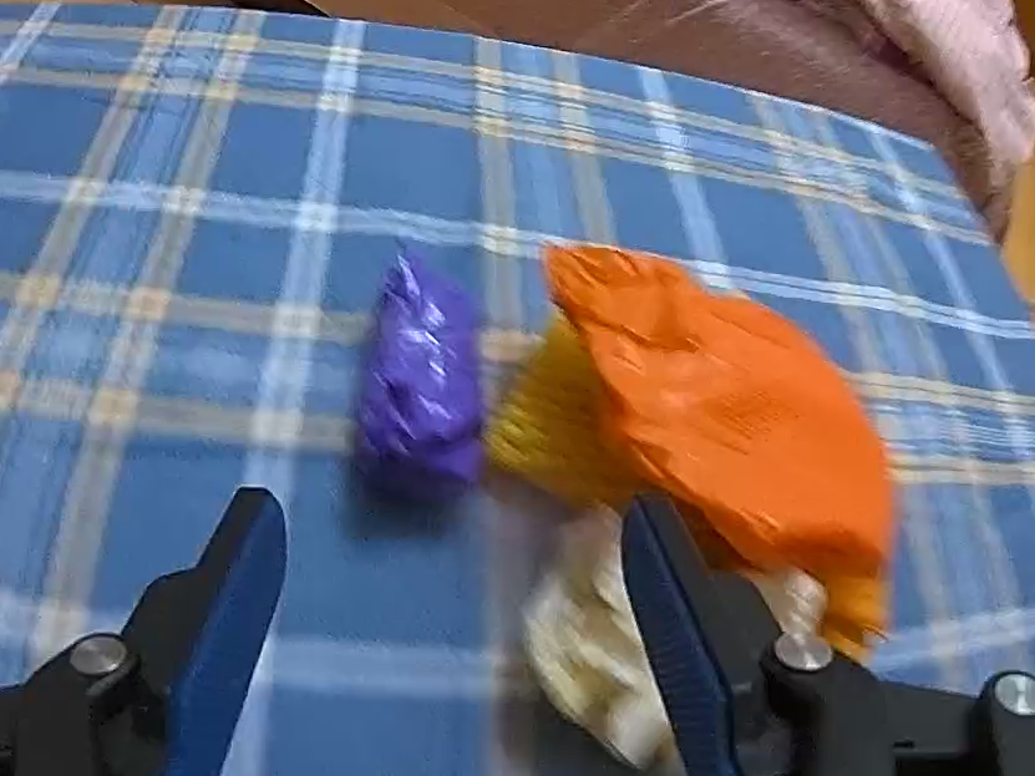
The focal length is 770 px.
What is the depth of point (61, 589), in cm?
16.6
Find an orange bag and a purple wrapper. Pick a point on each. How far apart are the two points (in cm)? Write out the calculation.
Orange bag: pixel (723, 409), depth ~ 18.1 cm
Purple wrapper: pixel (420, 378), depth ~ 20.0 cm
Offset across the image ~ 7.6 cm
Depth offset = 20.0 - 18.1 = 1.9 cm
Distance = sqrt(offset across the image**2 + depth offset**2) = sqrt(7.6**2 + 1.9**2) = 7.8 cm
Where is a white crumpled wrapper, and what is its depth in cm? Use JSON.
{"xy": [592, 645], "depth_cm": 16.2}
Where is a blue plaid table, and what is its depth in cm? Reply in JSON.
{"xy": [75, 284], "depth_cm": 22.5}
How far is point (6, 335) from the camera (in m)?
0.207
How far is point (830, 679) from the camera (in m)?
0.070
